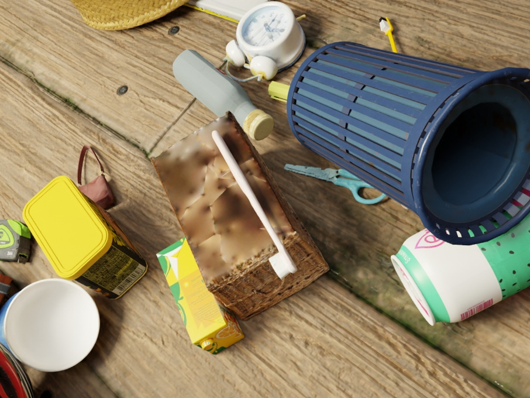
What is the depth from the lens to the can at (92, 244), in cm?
65.3
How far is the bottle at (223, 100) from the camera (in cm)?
69.3
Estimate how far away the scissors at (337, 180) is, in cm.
62.7
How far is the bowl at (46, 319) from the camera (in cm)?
63.2
